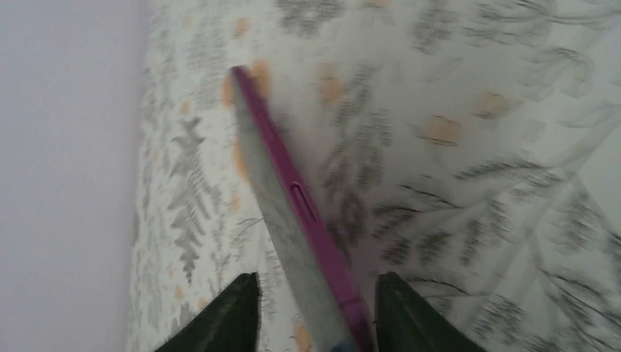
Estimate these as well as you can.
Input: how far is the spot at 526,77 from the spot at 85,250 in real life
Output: roughly 50.2 cm
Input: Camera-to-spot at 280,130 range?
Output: roughly 19.1 cm
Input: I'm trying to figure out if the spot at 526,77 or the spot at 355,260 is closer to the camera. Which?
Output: the spot at 526,77
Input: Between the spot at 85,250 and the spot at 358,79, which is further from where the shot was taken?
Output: the spot at 85,250
